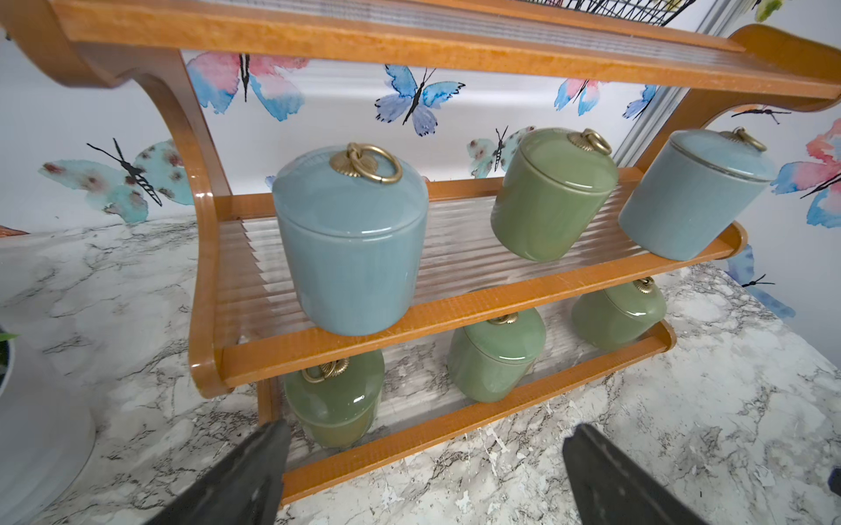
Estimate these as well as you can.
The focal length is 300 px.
Input: Suppose the robot spins its wrist half a turn around the camera's viewing axis. Would the yellow-green canister at (x=614, y=314) then appear right or left of the blue canister at (x=351, y=197)?
Output: left
Input: Would the yellow-green canister at (x=614, y=314) survive a crop that discards the left half of the image?
Output: yes
Input: Is the claim 'the blue canister at (x=351, y=197) is nearer the camera than the yellow-green canister at (x=614, y=314)' false?
Output: no
Input: Loading items starting from the right side of the image, is the blue canister at (x=351, y=197) loaded after or before the green canister at (x=562, y=176)?
Output: after
Input: With +z pointing forward from the camera, does the blue canister at (x=351, y=197) have the greater z coordinate compared with the yellow-green canister at (x=614, y=314)?
Output: no
Input: Counting pixel rows from the top of the image, which of the green canister at (x=562, y=176) or the yellow-green canister at (x=614, y=314) has the higher row index?
Output: the yellow-green canister
